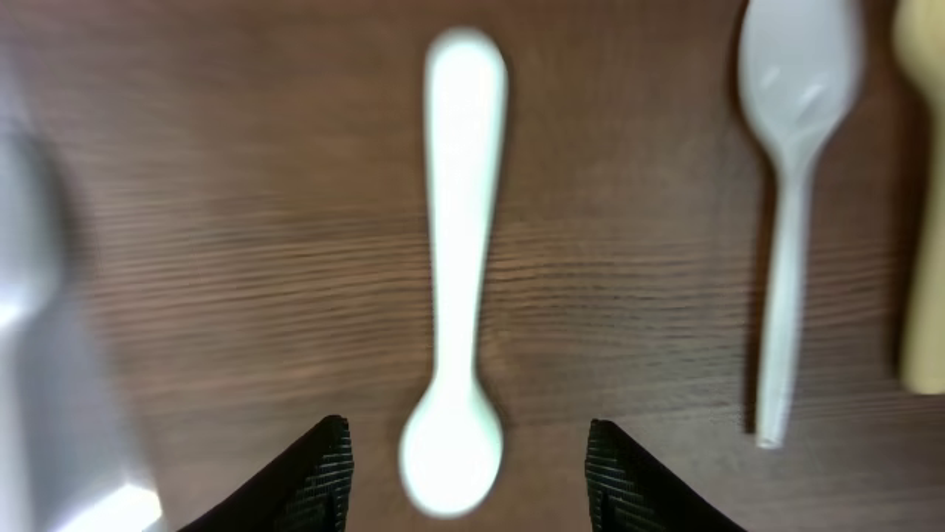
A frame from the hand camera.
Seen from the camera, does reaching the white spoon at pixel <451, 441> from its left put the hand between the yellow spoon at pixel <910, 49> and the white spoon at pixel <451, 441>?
No

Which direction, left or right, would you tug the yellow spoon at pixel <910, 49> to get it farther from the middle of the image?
Right

